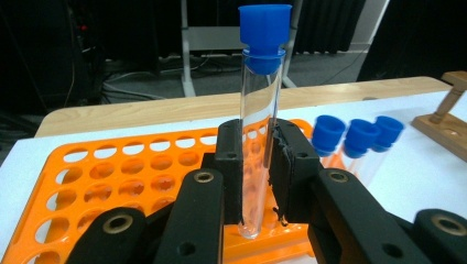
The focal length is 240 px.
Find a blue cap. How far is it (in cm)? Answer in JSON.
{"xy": [329, 127], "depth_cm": 12.6}
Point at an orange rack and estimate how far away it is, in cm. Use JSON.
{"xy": [101, 175], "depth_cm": 19.5}
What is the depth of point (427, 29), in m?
1.084
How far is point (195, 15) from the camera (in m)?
1.719
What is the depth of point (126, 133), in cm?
29.4
